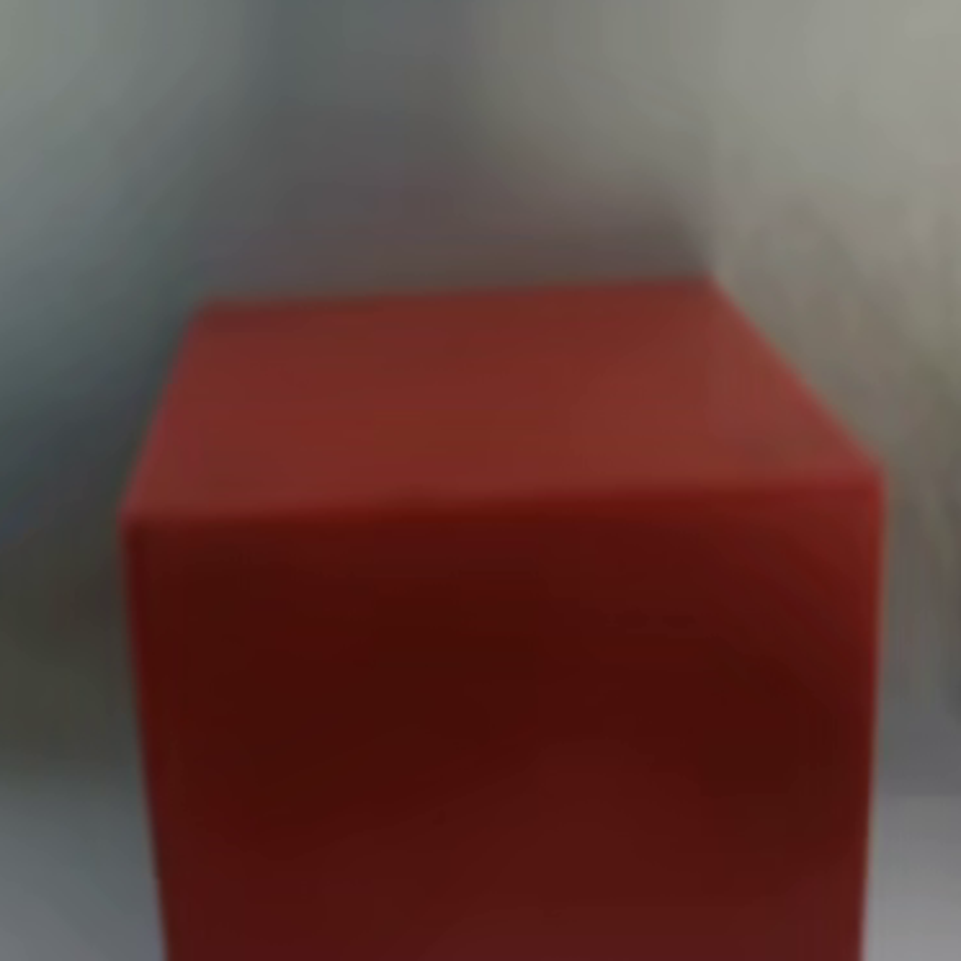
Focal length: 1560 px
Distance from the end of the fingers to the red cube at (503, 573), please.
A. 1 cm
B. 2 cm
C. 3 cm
C.
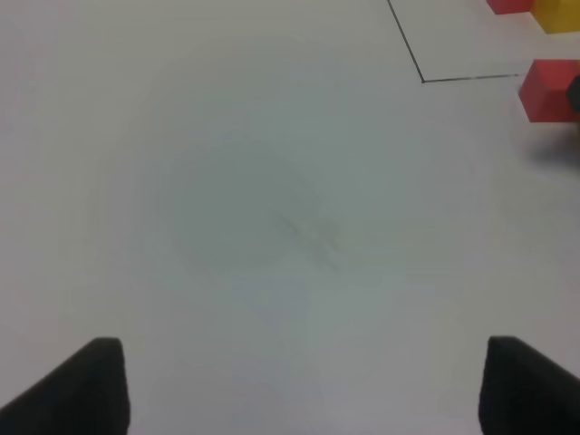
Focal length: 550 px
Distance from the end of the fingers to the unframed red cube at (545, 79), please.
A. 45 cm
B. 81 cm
A.
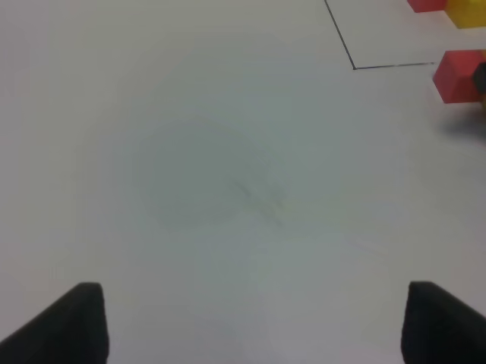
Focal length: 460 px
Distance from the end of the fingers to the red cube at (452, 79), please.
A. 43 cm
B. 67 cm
A.
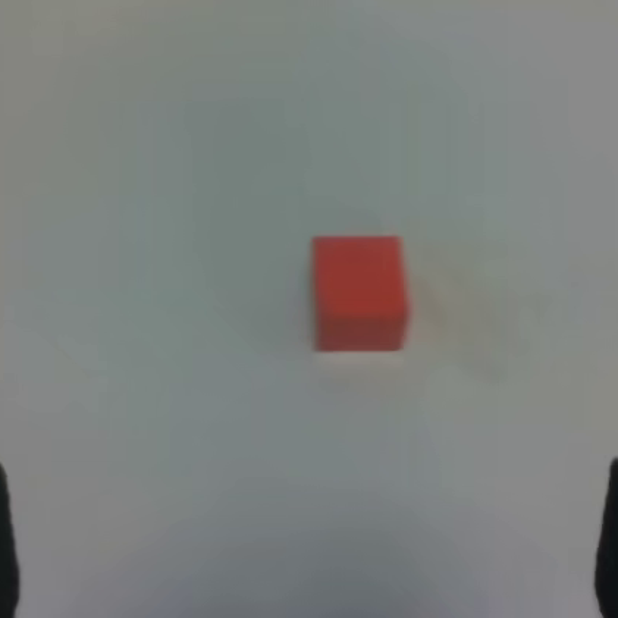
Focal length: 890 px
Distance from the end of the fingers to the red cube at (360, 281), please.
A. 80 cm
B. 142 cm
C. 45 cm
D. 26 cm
D.
